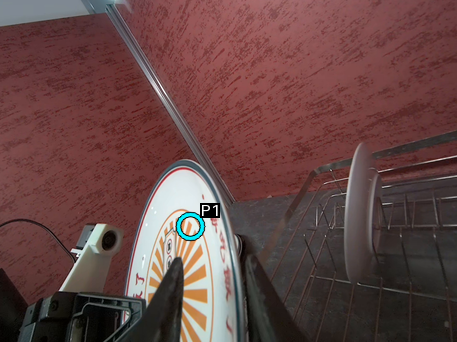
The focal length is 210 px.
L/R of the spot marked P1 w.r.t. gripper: left
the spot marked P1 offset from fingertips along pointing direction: 5.4 centimetres
